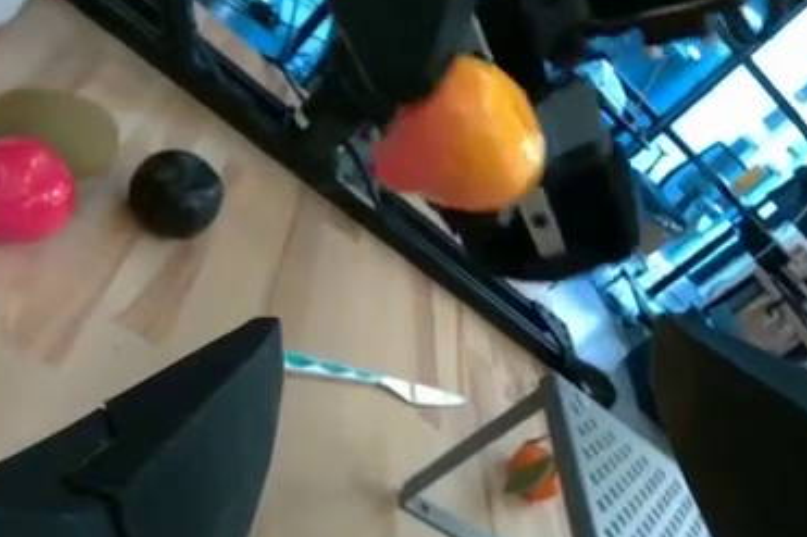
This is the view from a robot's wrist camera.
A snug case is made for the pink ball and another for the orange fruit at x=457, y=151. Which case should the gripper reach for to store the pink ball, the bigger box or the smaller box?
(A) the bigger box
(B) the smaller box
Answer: A
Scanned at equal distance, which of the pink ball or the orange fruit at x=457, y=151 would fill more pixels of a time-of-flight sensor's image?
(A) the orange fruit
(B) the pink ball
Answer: B
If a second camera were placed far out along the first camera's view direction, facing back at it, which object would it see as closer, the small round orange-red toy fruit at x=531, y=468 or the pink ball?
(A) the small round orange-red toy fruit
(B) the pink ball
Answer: A
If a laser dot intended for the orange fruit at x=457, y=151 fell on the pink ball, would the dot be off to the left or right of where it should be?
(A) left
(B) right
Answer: A
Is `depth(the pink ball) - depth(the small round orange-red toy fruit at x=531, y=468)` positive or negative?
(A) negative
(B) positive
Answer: A
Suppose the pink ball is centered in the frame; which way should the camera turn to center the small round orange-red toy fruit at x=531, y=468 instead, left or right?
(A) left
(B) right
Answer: B
